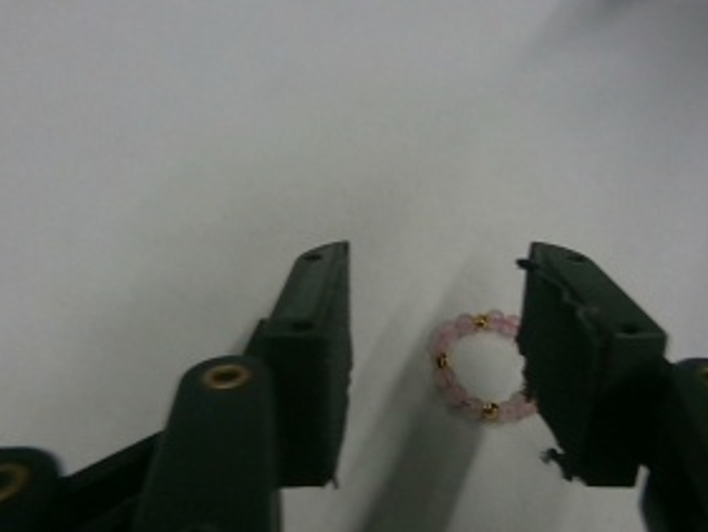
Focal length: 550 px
### For this image, determine the depth of pixel (530, 195). Roughly is fine.
15 centimeters.

### I want to know how far pixel (346, 124) is from the camera. Roughly is fine.
16 centimeters.

### in the picture how much farther away pixel (439, 89) is than pixel (651, 414)
Roughly is fine.
10 centimeters.

